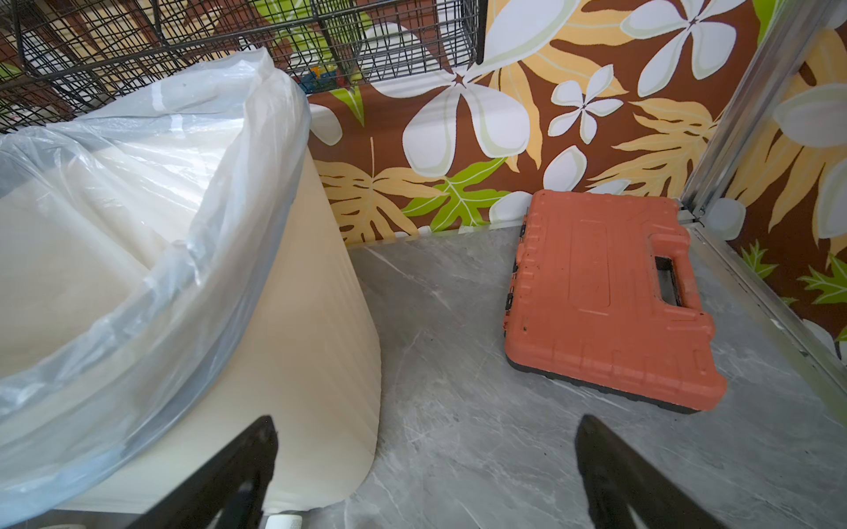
The off-center distance of the bin @ column 297, row 321 from the gripper centerline is 7.1 centimeters to the left.
To bring the tool in line with the orange-red tool case @ column 604, row 297, nudge it right.
